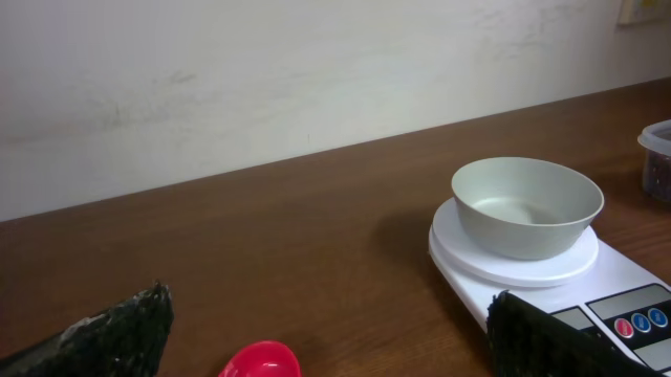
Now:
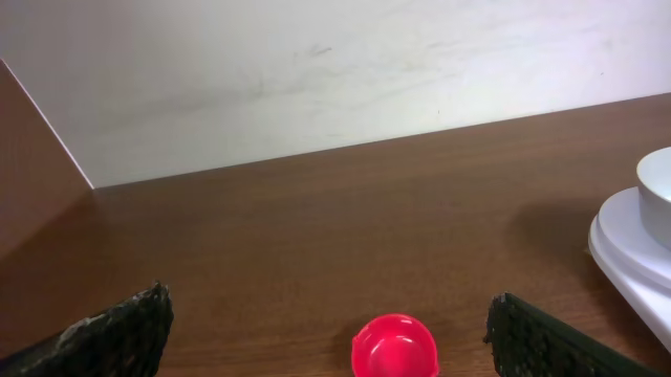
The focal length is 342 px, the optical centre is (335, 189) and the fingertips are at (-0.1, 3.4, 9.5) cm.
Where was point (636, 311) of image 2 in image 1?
[461, 299]
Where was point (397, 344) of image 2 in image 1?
[265, 371]
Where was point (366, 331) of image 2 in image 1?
[233, 367]
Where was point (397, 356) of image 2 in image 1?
out of view
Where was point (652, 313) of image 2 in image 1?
[470, 299]
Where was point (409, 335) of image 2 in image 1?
[276, 360]
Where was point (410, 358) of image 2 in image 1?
out of view
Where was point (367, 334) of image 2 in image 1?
[234, 370]
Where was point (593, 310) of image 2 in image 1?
[433, 304]
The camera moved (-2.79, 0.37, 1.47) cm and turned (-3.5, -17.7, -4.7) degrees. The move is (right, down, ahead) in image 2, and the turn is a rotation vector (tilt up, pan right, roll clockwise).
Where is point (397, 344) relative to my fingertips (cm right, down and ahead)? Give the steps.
Match in image 1: (265, 371)
Lens distortion: small
Without the rotation = (265, 371) rotated by (3.5, 17.7, 4.7) degrees = (359, 340)
Shift in x = 359 − 397 = -38 px
Pixels from centre = 359 − 335 = 24 px
Depth = (focal length × move right − pixels from centre × move ahead) / shift = (342 × (-2.79) − 24 × 1.47) / (-38) = (-954.18 − 35.28) / (-38) = -989.46 / (-38) = 26.0 cm
Right of the camera = (x − centre x) × depth / focal length = (397 − 335) × 26.0 / 342 = 4.7 cm
Down from the camera = (y − centre y) × depth / focal length = (344 − 189) × 26.0 / 342 = 11.8 cm
Offset = (right, down, depth) − fingertips = (4.7, 11.8, 26.0) − (-0.1, 3.4, 9.5) = (4.8, 8.4, 16.5) cm
If I closed now, would that point be between the fingertips? no
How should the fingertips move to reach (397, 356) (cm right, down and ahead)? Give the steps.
Match in image 1: out of view, so can't triangulate
Estimated depth ≈ 24.9 cm
Right of the camera = (x − centre x) × depth / focal length = (397 − 335) × 24.9 / 342 = 4.5 cm
Down from the camera = (y − centre y) × depth / focal length = (356 − 189) × 24.9 / 342 = 12.2 cm
Offset = (right, down, depth) − fingertips = (4.5, 12.2, 24.9) − (-0.1, 3.4, 9.5) = (4.6, 8.8, 15.4) cm
If I closed now, would that point be between the fingertips? no
